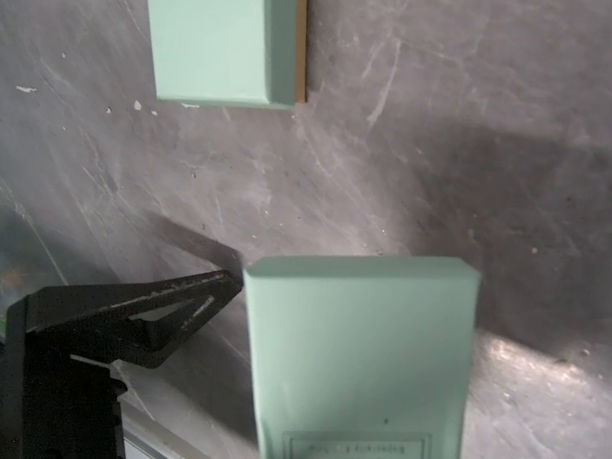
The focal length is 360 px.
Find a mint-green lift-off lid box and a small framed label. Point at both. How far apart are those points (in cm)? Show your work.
Mint-green lift-off lid box: pixel (359, 325), depth ≈ 8.4 cm
Small framed label: pixel (367, 453), depth ≈ 8.9 cm
Difference in the image plane ≈ 3.0 cm
Depth difference = 8.9 − 8.4 = 0.5 cm
Distance = √(difference in the image plane² + depth difference²) = √(3.0² + 0.5²) = 3.0 cm
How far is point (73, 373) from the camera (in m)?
0.16
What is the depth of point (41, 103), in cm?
20.6
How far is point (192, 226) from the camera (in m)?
0.18
